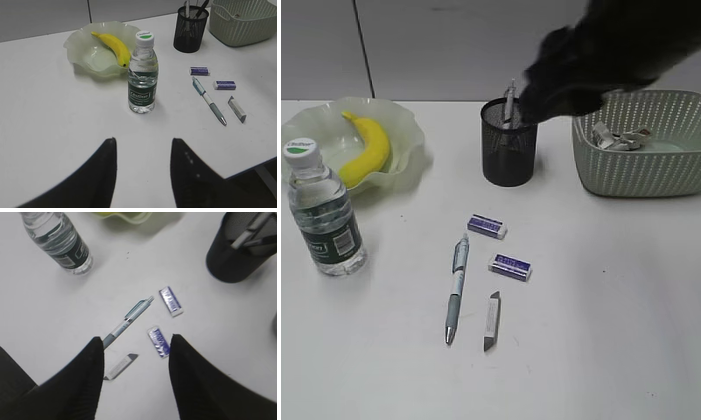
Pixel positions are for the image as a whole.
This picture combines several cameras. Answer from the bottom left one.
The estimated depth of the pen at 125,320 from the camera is 36 centimetres.
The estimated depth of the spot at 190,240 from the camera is 39 centimetres.
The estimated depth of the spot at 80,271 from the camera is 38 centimetres.
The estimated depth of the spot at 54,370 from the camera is 35 centimetres.
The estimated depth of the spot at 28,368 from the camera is 36 centimetres.
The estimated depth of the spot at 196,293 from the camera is 37 centimetres.
